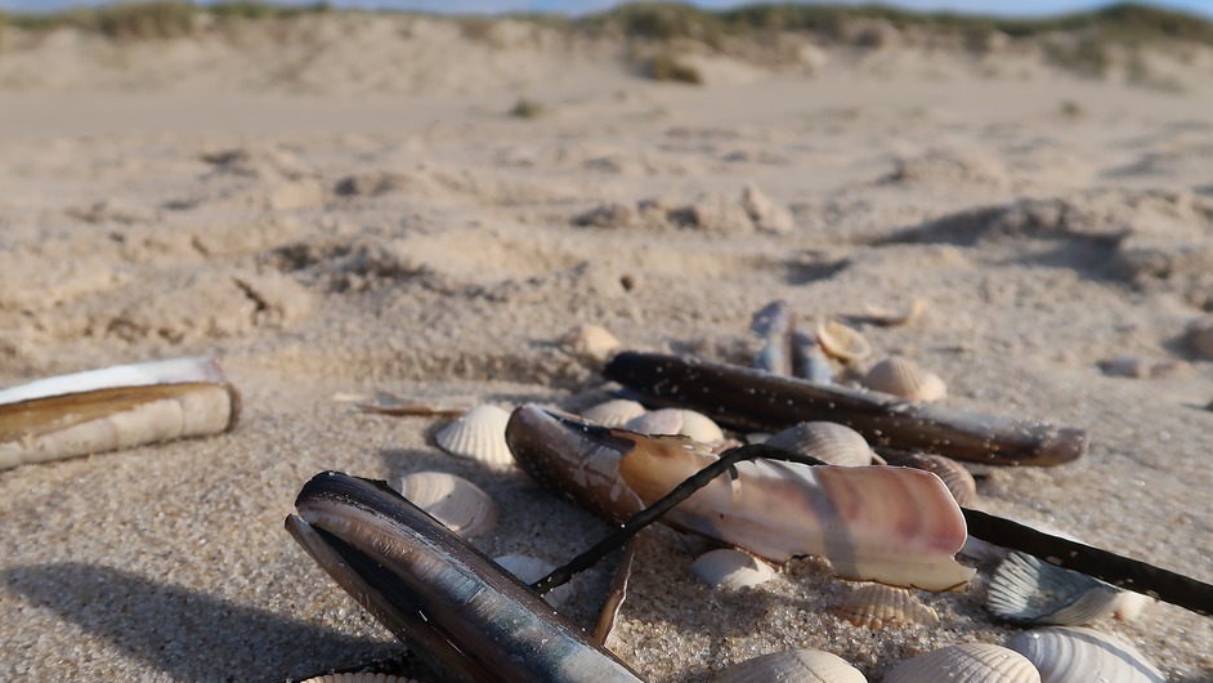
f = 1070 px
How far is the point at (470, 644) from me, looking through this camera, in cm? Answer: about 16.8 cm
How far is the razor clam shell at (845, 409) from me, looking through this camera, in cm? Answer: about 25.4 cm
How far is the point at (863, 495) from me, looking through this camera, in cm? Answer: about 19.2 cm
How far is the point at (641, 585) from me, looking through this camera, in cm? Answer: about 21.3 cm
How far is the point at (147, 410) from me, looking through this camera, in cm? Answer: about 27.6 cm
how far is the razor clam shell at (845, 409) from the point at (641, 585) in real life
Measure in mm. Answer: about 75 mm
